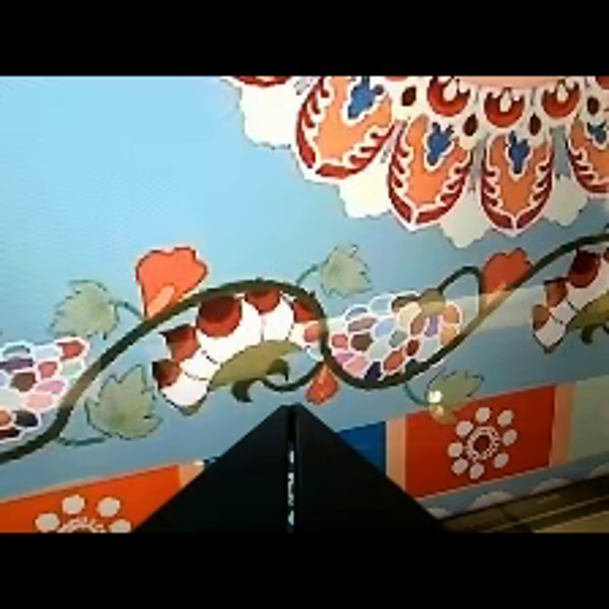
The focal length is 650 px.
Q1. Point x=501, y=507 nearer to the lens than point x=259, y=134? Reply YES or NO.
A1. NO

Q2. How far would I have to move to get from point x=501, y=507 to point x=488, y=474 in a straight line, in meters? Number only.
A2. 0.033

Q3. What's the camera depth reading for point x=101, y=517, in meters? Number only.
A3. 0.399

